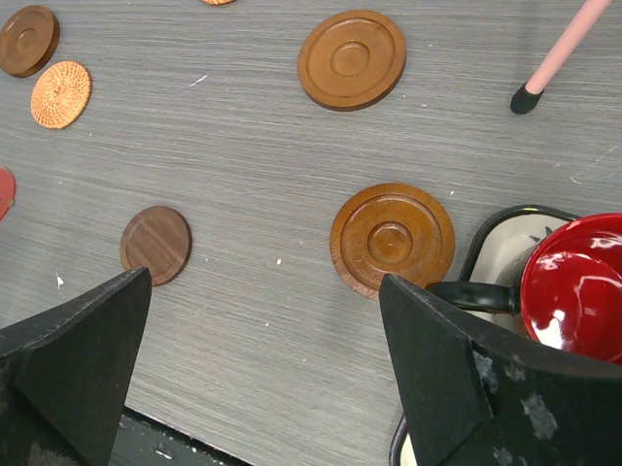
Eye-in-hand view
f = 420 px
> Should the robot move its gripper left or right to line up with the red-lined mug at (x=608, y=291)?
right
> In the frame, are the jaws right or left of the rimmed coaster at (x=392, y=237)?
left
> Would a 0.3 meters advance of the gripper leave its fingertips short of the spot where they're even with the rimmed coaster at (x=392, y=237)?
no
